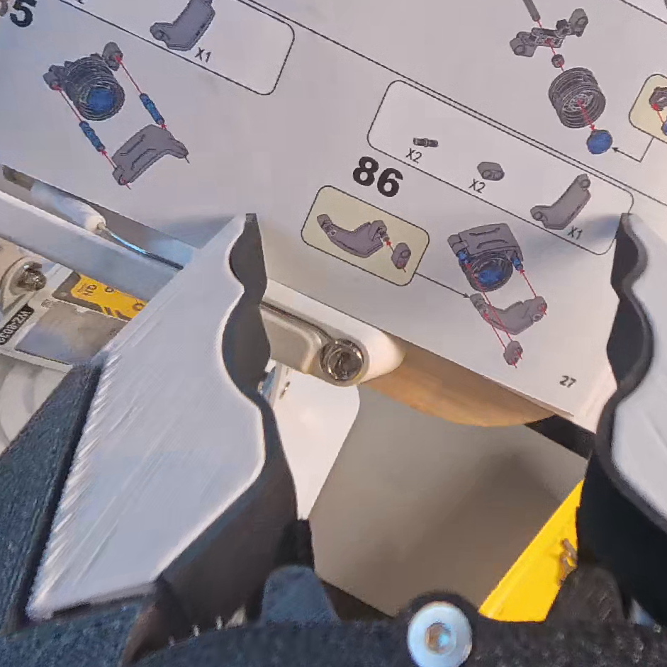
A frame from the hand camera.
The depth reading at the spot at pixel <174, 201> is 15.5 cm.
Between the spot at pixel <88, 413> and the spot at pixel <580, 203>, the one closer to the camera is the spot at pixel <88, 413>.
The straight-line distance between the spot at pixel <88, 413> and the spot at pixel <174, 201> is 8.1 cm.
